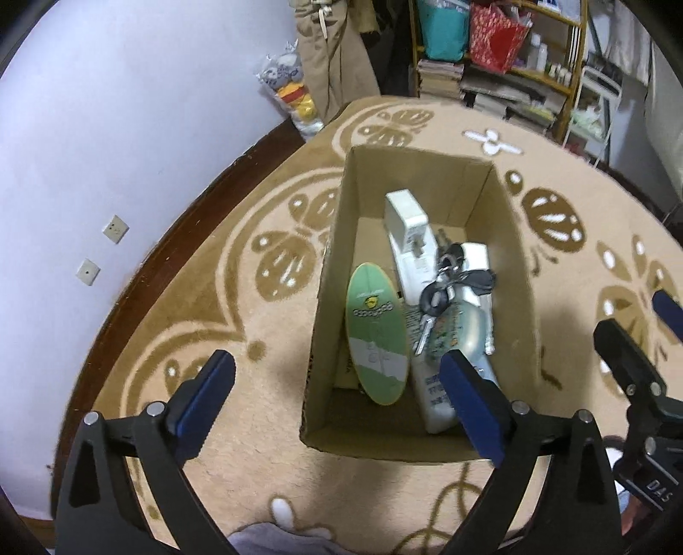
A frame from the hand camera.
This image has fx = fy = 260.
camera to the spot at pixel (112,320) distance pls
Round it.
79 cm
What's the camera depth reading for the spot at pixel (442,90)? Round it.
82 cm
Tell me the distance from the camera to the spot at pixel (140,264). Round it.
86 cm
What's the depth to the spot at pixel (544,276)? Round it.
24 cm
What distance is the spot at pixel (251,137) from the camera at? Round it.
104 cm
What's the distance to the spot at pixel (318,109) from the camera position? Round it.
97 cm
